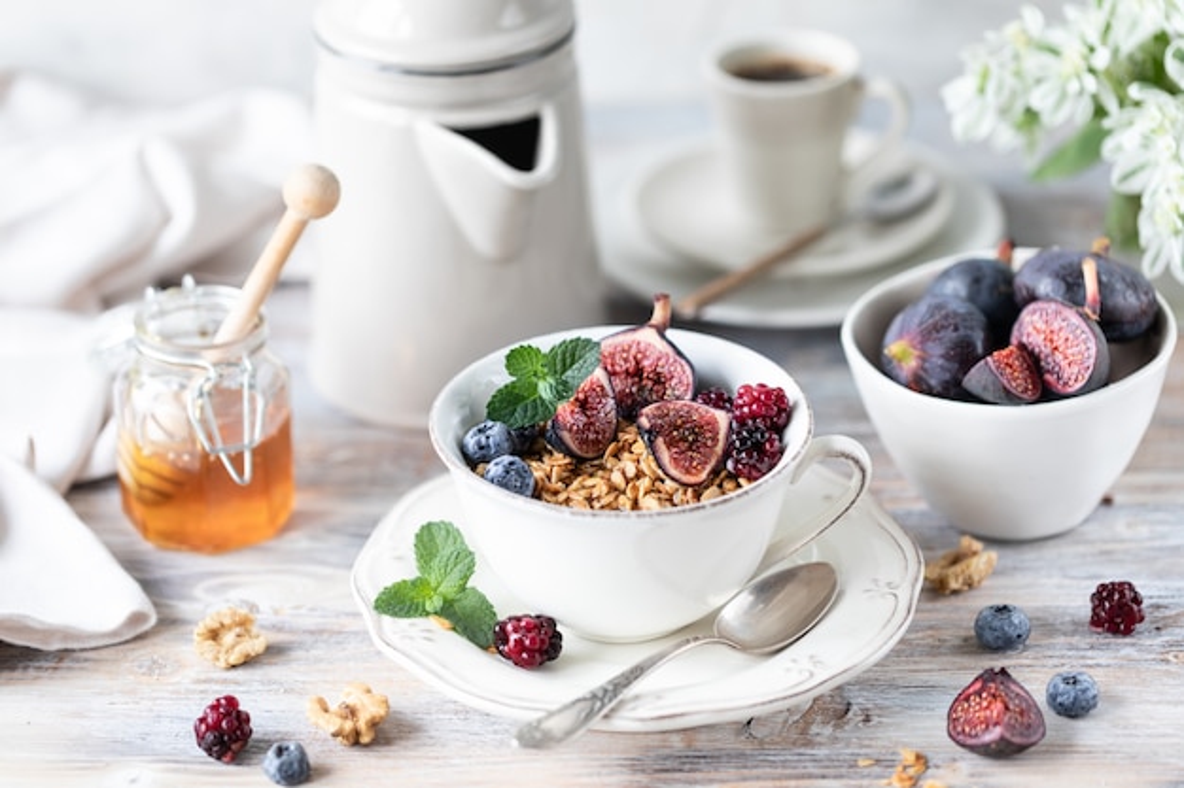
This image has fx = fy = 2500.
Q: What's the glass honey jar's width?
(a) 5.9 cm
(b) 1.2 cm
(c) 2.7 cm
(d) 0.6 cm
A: a
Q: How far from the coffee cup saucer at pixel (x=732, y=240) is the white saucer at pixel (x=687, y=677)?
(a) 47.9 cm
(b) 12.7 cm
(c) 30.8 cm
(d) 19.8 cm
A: c
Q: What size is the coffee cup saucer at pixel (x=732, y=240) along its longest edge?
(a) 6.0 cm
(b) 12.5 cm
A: b
